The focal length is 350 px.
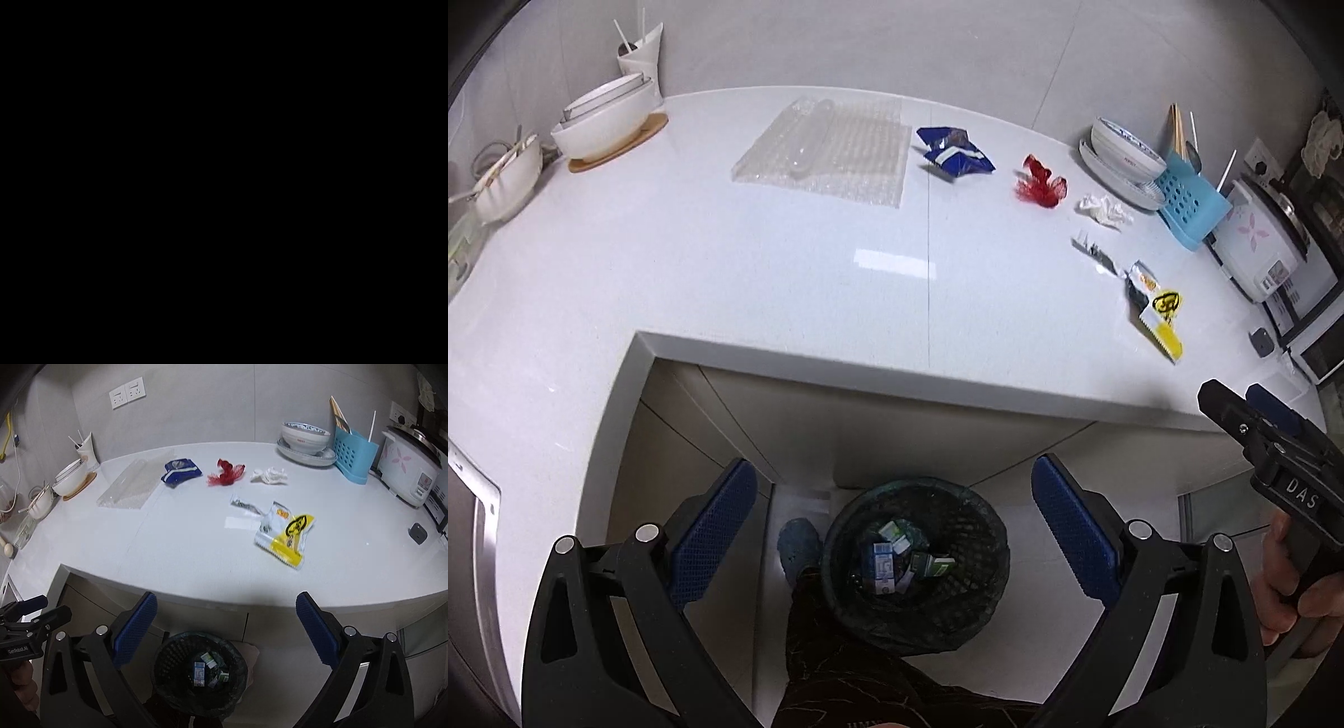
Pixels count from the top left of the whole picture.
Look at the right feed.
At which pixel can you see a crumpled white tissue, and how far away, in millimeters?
(1107, 210), 341 millimeters

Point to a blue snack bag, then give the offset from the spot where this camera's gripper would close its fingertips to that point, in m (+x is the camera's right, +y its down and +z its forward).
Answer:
(955, 151), offset (0.066, -0.260, 0.174)

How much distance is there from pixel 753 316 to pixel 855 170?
201 mm

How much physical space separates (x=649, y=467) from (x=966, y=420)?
1.011 feet

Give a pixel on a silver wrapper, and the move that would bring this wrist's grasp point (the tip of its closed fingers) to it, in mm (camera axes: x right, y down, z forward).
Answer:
[1096,252], offset (214, -157, 174)

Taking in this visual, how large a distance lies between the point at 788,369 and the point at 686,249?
0.138 meters

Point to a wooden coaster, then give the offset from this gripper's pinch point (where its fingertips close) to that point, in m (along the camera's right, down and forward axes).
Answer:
(641, 137), offset (-0.372, -0.376, 0.186)

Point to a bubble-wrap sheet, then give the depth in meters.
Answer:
(827,146), 0.326 meters

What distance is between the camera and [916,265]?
0.831 feet

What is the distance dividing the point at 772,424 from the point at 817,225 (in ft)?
0.760

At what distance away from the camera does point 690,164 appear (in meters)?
0.290

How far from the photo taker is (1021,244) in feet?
0.961

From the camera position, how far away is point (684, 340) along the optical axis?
0.198 metres

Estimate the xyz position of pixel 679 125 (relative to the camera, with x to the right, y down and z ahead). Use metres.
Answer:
(-0.317, -0.361, 0.343)

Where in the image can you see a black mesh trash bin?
(916, 560)

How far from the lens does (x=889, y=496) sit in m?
0.508

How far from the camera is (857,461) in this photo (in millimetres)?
500

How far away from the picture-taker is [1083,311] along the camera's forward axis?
0.265 meters

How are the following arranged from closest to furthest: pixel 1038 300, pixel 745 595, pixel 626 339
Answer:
pixel 626 339, pixel 1038 300, pixel 745 595

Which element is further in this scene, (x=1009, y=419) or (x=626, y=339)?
(x=1009, y=419)

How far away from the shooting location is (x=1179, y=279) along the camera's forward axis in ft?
1.141

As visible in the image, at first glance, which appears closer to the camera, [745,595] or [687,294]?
[687,294]

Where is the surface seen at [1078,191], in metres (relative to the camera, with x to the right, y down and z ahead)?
(0.263, -0.249, 0.390)
